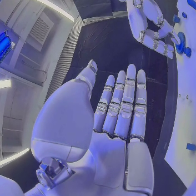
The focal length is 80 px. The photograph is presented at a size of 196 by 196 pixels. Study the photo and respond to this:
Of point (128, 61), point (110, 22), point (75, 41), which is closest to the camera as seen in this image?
point (128, 61)

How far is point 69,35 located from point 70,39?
16.7 centimetres

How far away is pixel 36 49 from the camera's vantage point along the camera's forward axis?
1216mm

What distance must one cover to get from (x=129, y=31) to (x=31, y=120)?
7.408 feet

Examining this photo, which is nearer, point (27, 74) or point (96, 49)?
point (96, 49)

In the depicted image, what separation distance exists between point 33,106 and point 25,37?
1271mm

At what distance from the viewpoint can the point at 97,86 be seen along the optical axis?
2.751 ft

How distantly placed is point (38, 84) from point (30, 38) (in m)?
0.895

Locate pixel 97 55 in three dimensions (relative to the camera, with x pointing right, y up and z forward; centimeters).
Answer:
(0.1, 43.2, 90.3)

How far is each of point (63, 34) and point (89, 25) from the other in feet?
2.385

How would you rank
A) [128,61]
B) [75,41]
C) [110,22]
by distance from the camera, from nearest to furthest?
[128,61] → [110,22] → [75,41]

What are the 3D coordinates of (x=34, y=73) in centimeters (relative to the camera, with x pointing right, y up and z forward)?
(-154.6, 46.4, 135.3)

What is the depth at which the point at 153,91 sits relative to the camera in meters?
0.570

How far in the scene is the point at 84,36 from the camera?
1.085 m

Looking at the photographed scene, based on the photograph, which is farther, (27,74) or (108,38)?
(27,74)

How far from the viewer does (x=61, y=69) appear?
1.192 m

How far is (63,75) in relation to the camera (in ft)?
3.736

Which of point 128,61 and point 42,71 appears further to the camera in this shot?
point 42,71

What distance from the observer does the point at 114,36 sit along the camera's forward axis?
0.832m

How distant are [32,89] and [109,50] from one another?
5.834ft

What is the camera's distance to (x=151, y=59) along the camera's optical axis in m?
0.604

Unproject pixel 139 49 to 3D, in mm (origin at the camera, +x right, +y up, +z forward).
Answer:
(451, 395, 674)

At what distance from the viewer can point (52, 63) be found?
1334mm
